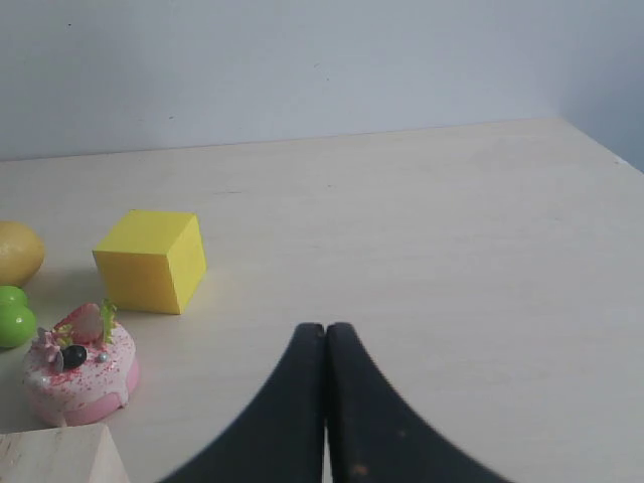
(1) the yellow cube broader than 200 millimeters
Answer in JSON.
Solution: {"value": false}
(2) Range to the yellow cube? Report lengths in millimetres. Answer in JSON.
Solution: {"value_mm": 361}
